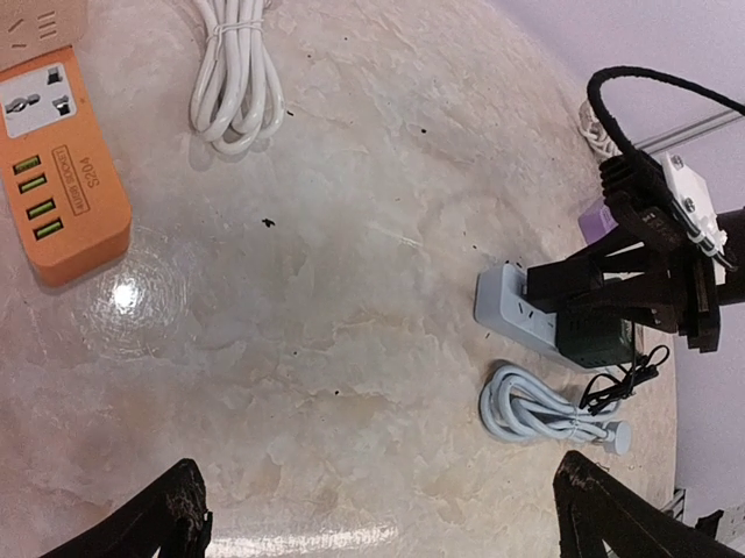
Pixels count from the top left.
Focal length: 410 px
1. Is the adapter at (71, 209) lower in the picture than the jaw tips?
no
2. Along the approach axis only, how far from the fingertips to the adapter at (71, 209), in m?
0.069
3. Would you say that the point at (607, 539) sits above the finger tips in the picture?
no
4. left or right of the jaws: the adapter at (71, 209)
left
